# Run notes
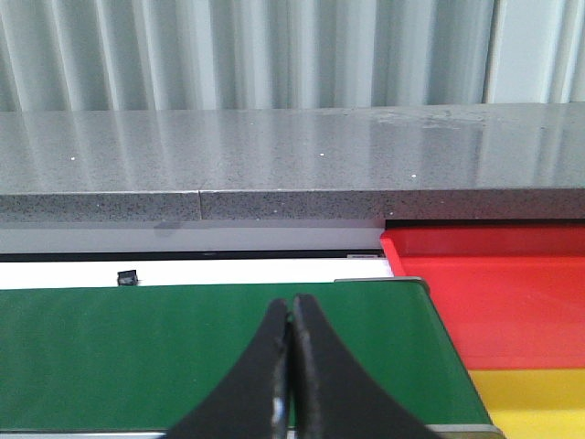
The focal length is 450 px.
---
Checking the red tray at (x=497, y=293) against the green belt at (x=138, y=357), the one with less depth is the green belt.
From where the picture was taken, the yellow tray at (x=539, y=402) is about 329 mm away.
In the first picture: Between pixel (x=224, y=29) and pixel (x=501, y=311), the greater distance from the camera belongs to pixel (x=224, y=29).
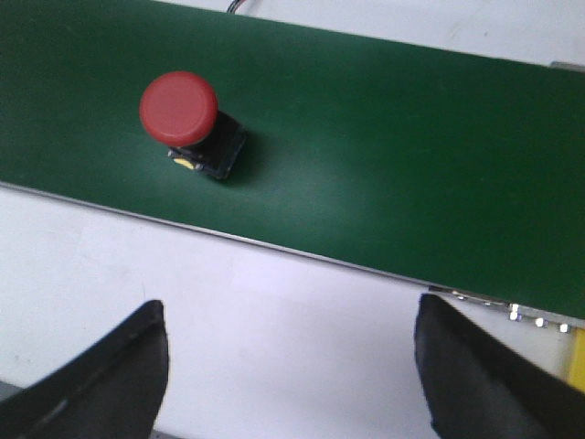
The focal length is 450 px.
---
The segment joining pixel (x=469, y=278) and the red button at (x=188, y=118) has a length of 182 mm.
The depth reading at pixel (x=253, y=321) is 339 mm.
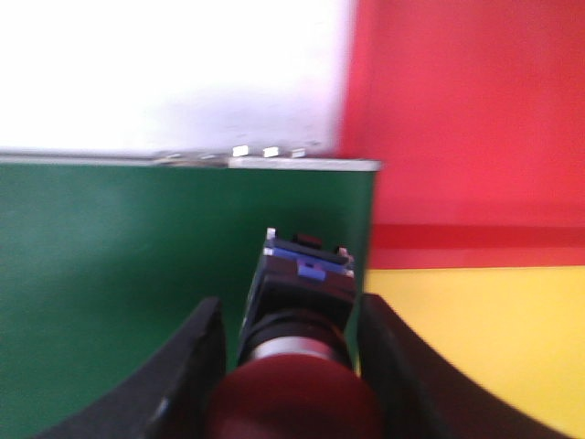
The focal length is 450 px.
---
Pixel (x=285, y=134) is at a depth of 284 mm.
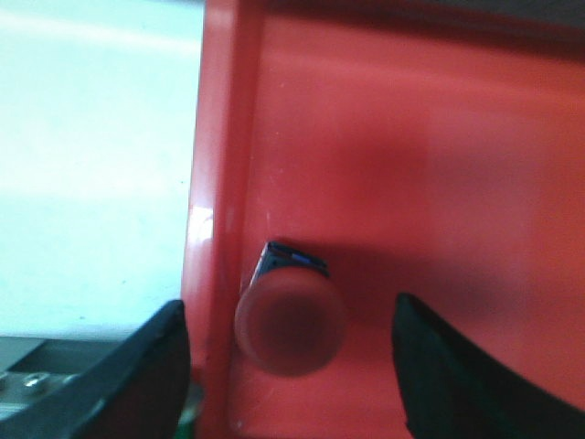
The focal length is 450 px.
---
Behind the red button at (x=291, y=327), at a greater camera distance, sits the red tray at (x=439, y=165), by 79 mm.
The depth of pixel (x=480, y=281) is 229 mm.
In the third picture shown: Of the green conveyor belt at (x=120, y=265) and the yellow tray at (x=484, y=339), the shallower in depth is the green conveyor belt.
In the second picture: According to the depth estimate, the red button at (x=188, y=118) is 209 mm from the camera.
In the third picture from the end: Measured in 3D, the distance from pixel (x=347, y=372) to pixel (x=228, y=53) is 237 mm.
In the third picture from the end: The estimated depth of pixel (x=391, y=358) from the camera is 326 mm.
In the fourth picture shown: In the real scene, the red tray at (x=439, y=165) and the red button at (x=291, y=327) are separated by 123 mm, point to point.
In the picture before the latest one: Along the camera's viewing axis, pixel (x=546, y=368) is 372 mm out.
